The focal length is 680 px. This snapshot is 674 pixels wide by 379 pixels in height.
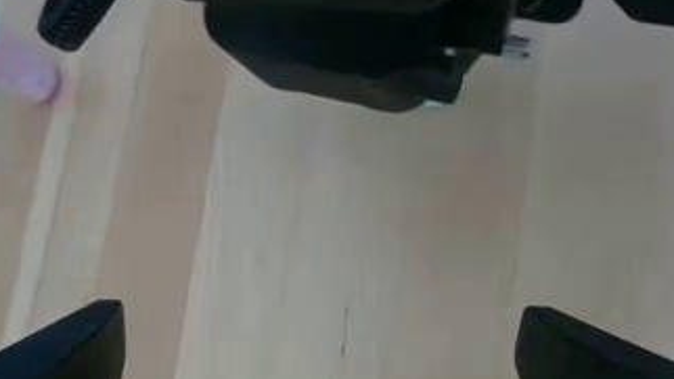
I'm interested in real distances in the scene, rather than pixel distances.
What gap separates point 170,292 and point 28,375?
0.24 metres

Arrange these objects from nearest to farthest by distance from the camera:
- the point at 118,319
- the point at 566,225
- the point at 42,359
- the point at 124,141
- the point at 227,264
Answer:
the point at 42,359
the point at 118,319
the point at 566,225
the point at 227,264
the point at 124,141

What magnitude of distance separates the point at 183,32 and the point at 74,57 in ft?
0.20

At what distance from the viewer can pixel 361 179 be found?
307 mm

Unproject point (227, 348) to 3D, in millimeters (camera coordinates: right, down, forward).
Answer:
(-50, 72, 300)

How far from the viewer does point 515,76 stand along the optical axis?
305 millimetres

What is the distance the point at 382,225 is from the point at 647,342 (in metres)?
0.11

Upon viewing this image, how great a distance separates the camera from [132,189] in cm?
32.5

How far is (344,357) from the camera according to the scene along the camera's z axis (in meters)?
0.29

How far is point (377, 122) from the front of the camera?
1.021ft

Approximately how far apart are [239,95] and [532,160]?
0.14 m

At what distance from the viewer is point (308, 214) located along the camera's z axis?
30.7 centimetres

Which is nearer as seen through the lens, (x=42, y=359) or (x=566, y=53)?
(x=42, y=359)

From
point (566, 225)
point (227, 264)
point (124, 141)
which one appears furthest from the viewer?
point (124, 141)

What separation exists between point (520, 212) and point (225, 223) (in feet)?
0.43

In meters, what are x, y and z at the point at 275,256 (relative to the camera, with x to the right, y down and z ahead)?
(-0.029, 0.031, 0.306)

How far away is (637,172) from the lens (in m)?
0.29

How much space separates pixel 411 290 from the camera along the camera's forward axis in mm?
293

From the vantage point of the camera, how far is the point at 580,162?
0.29 m

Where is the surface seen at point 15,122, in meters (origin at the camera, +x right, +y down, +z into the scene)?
(-0.171, -0.036, 0.346)

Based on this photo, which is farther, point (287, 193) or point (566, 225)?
point (287, 193)

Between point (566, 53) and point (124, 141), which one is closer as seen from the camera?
point (566, 53)

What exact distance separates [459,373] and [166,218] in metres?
0.15
